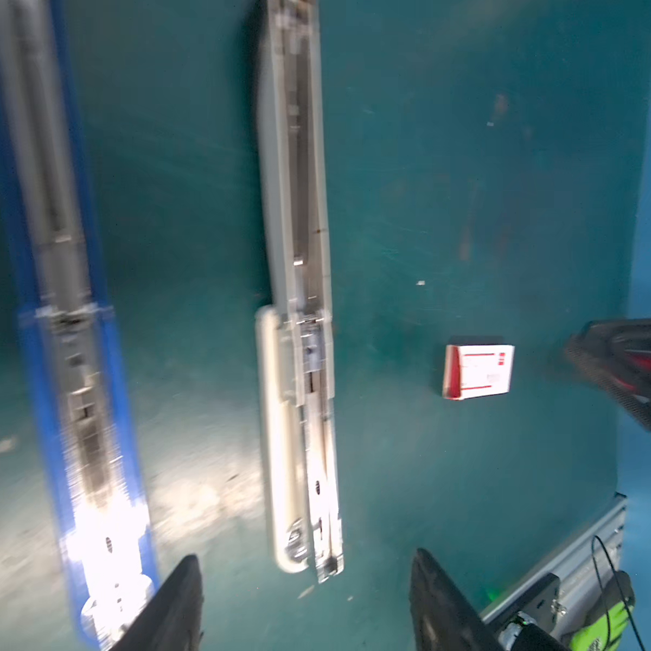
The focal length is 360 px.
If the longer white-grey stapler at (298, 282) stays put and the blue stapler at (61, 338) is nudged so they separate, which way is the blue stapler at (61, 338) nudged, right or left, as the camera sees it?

left

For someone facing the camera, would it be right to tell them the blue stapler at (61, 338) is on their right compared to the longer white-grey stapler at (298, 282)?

yes

